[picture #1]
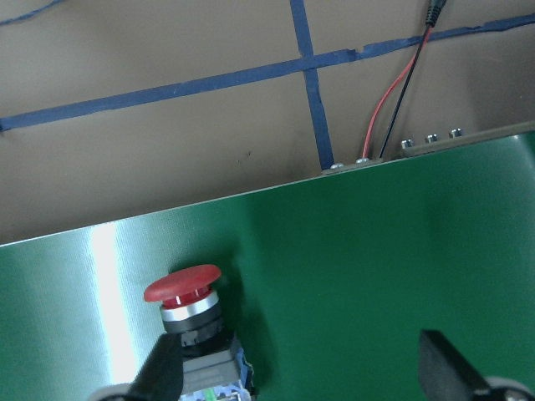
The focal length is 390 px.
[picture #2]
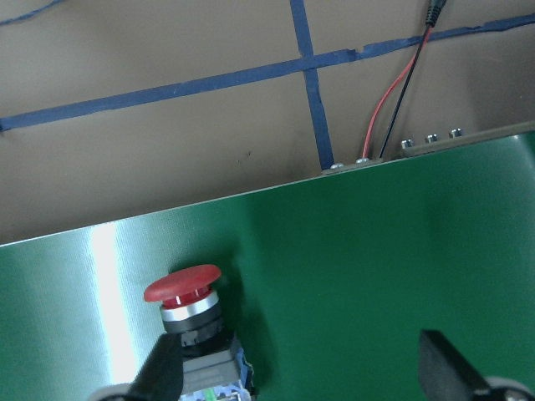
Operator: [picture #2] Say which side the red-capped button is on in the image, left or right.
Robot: left
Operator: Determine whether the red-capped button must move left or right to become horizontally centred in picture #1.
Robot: right
